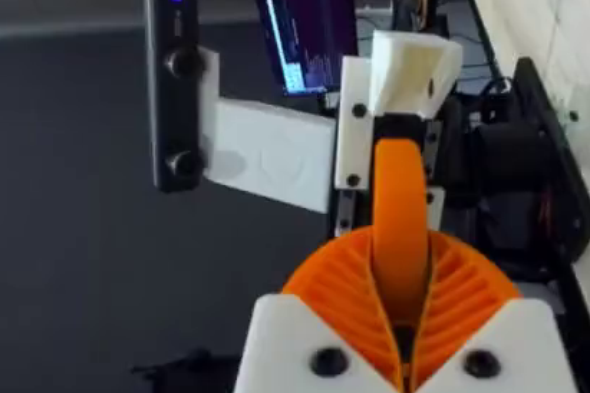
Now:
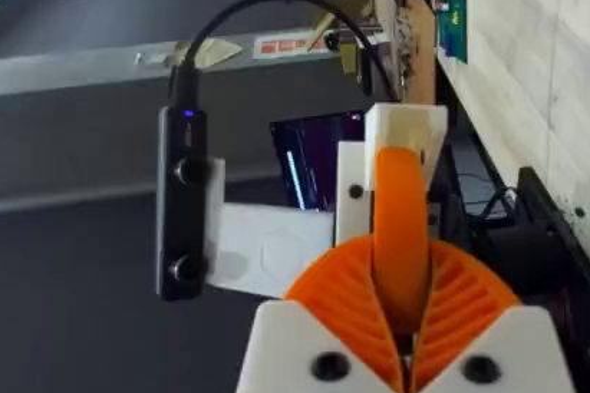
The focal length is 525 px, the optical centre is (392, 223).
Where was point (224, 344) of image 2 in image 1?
[203, 195]
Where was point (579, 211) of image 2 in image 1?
[573, 115]
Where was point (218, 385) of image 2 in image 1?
[199, 233]
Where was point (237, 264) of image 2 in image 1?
[235, 163]
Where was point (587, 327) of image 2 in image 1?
[564, 227]
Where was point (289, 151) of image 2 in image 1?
out of view
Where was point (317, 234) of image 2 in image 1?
[317, 142]
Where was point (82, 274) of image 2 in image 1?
[51, 114]
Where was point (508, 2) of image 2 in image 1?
out of view
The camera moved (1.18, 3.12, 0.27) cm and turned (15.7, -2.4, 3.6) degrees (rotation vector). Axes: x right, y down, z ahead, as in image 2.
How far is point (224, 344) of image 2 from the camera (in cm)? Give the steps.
In image 1: (203, 195)
Lens distortion: small
With the camera's turn undone = (203, 195) rotated by (-15.7, 2.4, -3.6) degrees = (226, 352)
Disparity in y = 352 - 344 = 8 px, too small to triangulate
Depth by eye ≈ 260.8 cm
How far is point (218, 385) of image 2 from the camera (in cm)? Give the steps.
In image 1: (199, 233)
Lens distortion: small
With the camera's turn undone = (199, 233) rotated by (-15.7, 2.4, -3.6) degrees = (221, 392)
Disparity in y = 392 - 385 = 7 px, too small to triangulate
Depth by eye ≈ 242.9 cm
